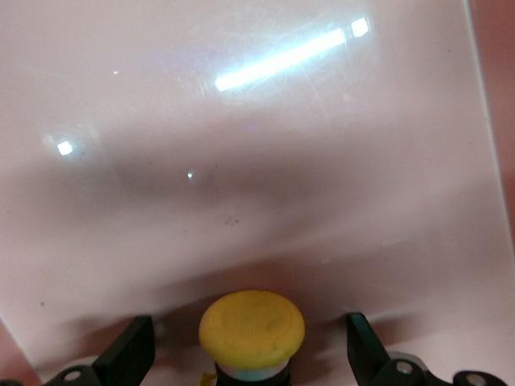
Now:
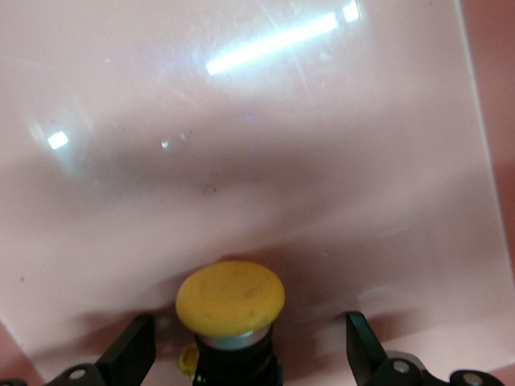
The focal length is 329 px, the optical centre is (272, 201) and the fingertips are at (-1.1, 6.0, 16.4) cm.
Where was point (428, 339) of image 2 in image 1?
[432, 344]
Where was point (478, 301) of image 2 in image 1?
[483, 306]
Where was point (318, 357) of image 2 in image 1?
[319, 361]
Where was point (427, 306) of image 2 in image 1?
[431, 310]
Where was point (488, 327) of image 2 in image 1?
[494, 332]
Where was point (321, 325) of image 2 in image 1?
[322, 328]
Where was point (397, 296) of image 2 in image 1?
[400, 300]
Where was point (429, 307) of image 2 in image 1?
[433, 312]
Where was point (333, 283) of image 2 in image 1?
[335, 288]
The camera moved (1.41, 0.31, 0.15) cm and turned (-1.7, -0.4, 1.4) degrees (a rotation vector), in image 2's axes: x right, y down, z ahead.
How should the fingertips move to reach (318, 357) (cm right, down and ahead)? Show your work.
Match in image 1: (319, 361)
Lens distortion: small
With the camera's turn undone = (319, 361) rotated by (1.7, 0.4, -1.4) degrees = (324, 348)
Shift in y = 348 − 357 = -9 px, too small to triangulate
Estimated depth ≈ 15.6 cm
Right of the camera = (x − centre x) × depth ÷ focal length = (318 − 272) × 15.6 ÷ 329 = 2.2 cm
Down from the camera = (y − centre y) × depth ÷ focal length = (357 − 201) × 15.6 ÷ 329 = 7.4 cm
From the fingertips = (right, down, depth) − fingertips = (2.2, 7.4, 15.6) − (-1.1, 6.0, 16.4) = (3.3, 1.4, -0.8) cm
Between the fingers? maybe
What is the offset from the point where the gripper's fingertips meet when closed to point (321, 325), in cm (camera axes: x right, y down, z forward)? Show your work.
Match in image 1: (322, 328)
Lens distortion: small
With the camera's turn undone = (322, 328) rotated by (1.7, 0.4, -1.4) degrees = (327, 316)
Shift in y = 316 − 325 = -9 px, too small to triangulate
Estimated depth ≈ 15.0 cm
Right of the camera = (x − centre x) × depth ÷ focal length = (321 − 272) × 15.0 ÷ 329 = 2.2 cm
Down from the camera = (y − centre y) × depth ÷ focal length = (325 − 201) × 15.0 ÷ 329 = 5.7 cm
From the fingertips = (right, down, depth) − fingertips = (2.2, 5.7, 15.0) − (-1.1, 6.0, 16.4) = (3.3, -0.3, -1.4) cm
Between the fingers? maybe
